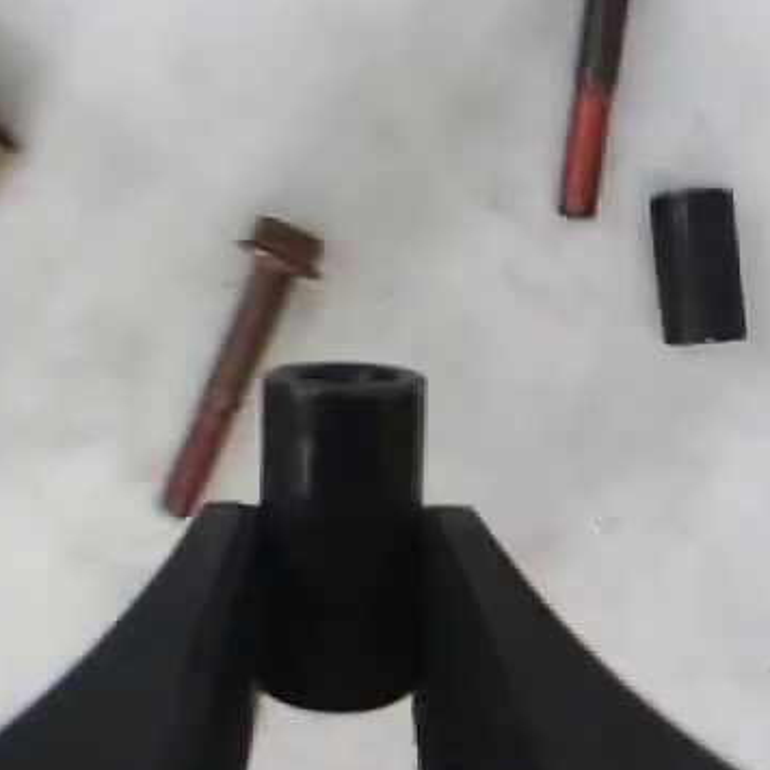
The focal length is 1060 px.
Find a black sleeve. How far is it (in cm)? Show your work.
Pixel: (344, 442)
Edges: (337, 710), (343, 364)
Size in pixels = √((343 - 337)² + (710 - 364)²) = 346 px
Real size ≈ 3.6 cm
Distance from the camera = focal length × real size / size in pixels = 1060 × 3.6 / 346 = 11.0 cm
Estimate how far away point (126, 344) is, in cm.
24.5
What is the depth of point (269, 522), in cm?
11.2
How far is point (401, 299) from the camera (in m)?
0.24
